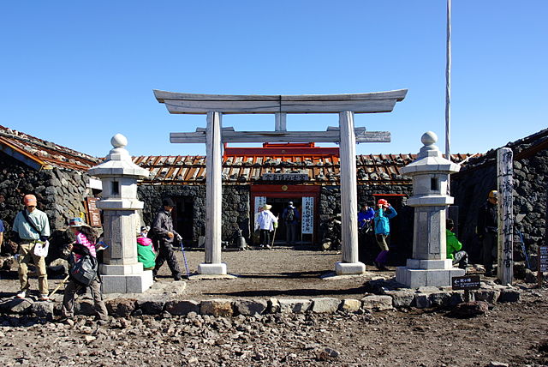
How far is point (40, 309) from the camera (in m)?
6.332
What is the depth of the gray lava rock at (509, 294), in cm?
681.6
